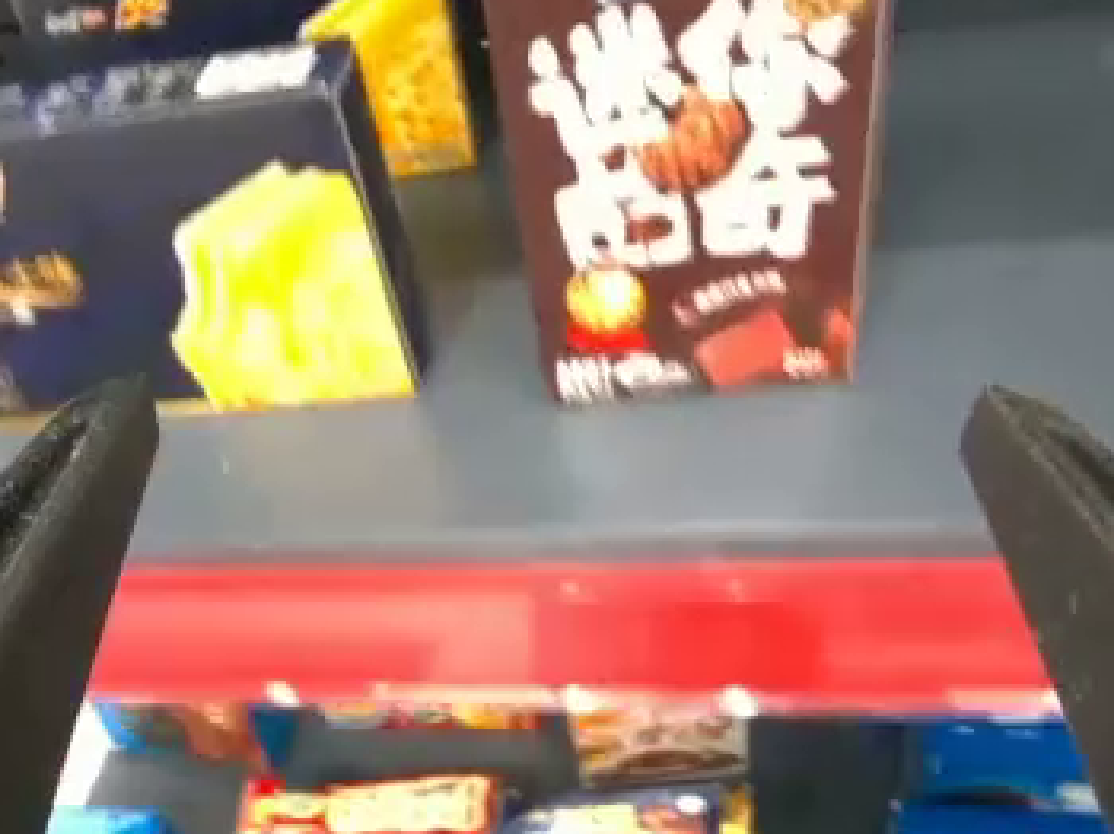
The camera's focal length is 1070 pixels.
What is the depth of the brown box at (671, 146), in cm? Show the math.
Actual size ≈ 8.8 cm
Opposite edges: (510, 146), (873, 146)
Apparent size = 873 - 510 = 363 px
Distance from the camera = focal length × actual size / apparent size = 1070 × 8.8 / 363 = 25.9 cm
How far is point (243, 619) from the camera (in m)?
0.307
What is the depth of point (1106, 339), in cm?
30.8
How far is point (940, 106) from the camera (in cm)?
41.1
